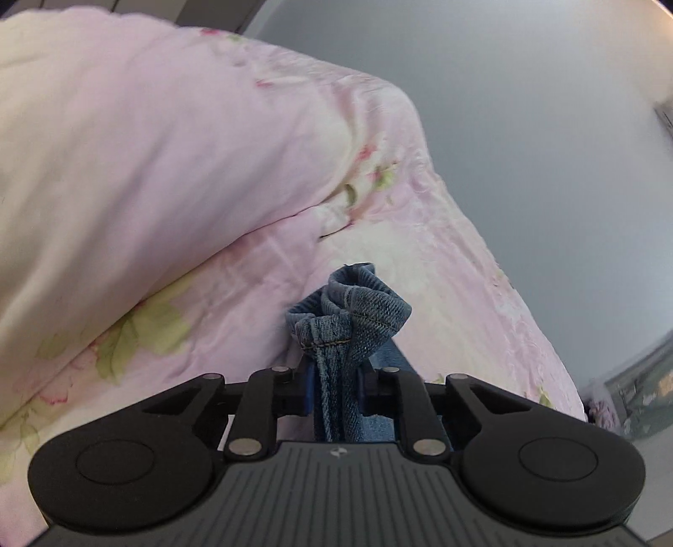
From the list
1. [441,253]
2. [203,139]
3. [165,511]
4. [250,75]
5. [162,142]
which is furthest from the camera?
[441,253]

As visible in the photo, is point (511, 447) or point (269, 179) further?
point (269, 179)

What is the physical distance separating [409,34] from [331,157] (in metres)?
1.691

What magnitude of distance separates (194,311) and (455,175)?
1.683m

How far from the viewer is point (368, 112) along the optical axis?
50.1cm

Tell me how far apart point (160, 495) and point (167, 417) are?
0.026 metres

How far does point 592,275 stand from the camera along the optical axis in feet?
4.450

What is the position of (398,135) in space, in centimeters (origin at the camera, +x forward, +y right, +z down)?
(56.2, 12.1, -28.6)

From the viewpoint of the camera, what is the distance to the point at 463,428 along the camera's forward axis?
3.00 inches

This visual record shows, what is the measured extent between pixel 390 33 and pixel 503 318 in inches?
70.49

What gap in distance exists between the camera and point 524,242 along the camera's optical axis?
1516 millimetres

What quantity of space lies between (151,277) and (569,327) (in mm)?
2118

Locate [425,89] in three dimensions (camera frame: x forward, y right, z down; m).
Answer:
(1.479, 0.501, -1.082)

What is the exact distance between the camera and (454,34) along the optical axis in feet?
4.122

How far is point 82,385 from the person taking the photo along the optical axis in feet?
0.455

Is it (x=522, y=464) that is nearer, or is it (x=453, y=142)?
(x=522, y=464)

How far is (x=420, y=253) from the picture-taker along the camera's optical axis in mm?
500

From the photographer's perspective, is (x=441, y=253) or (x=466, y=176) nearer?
(x=441, y=253)

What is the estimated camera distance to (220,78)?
0.219 m

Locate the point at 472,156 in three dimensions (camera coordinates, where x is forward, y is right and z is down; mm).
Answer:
(1492, 740, -673)

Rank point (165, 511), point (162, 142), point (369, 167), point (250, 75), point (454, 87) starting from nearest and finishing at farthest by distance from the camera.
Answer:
point (165, 511)
point (162, 142)
point (250, 75)
point (369, 167)
point (454, 87)

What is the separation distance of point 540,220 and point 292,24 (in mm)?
2111

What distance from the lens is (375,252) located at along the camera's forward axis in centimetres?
41.5
